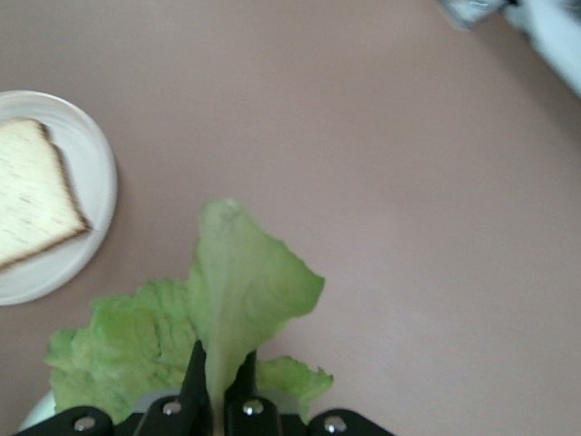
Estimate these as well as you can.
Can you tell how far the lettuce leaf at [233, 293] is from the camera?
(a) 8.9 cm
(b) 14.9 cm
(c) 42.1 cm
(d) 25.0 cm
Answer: b
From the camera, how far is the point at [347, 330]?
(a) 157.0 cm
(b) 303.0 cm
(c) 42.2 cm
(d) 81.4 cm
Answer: c
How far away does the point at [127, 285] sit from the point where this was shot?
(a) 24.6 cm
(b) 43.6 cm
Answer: b
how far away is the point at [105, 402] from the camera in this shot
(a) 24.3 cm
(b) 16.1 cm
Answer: b
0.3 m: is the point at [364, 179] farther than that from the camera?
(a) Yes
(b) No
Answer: a
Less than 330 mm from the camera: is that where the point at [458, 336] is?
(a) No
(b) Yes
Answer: a
